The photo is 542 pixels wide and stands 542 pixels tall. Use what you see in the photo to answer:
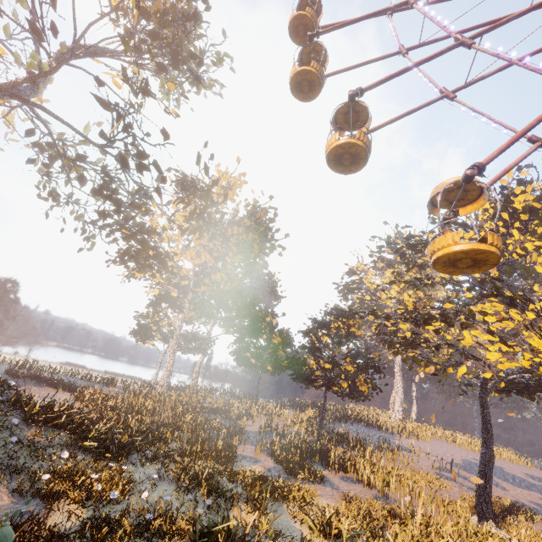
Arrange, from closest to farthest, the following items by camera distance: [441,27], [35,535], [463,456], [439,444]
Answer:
[35,535] → [441,27] → [463,456] → [439,444]

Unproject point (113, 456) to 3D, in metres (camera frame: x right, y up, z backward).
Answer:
(-7.10, -8.32, -12.19)

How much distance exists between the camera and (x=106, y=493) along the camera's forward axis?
910cm

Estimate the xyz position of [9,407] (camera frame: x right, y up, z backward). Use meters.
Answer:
(-10.91, -5.71, -11.31)

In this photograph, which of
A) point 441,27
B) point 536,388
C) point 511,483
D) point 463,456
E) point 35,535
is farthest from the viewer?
point 463,456

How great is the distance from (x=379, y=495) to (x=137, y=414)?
1651cm

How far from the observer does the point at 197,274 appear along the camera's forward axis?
3544 centimetres

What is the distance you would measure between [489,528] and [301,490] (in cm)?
950

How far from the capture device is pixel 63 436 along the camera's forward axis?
12078 millimetres

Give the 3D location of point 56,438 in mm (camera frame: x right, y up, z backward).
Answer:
(-9265, -7218, -11695)

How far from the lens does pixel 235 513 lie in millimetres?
10375

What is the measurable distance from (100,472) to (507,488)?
29.0 m

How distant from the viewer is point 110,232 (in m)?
31.7

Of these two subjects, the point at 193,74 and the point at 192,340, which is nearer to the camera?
the point at 193,74

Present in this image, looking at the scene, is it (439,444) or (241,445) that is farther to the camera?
(439,444)

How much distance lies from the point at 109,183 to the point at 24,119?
1221 cm

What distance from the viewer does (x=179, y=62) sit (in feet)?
62.5

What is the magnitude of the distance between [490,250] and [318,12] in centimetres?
1844

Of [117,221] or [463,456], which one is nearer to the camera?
[117,221]

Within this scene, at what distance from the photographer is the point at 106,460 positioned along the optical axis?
11719 mm

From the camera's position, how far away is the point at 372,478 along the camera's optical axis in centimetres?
1661

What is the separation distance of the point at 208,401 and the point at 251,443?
12927mm

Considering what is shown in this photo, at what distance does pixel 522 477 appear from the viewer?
26.1 metres
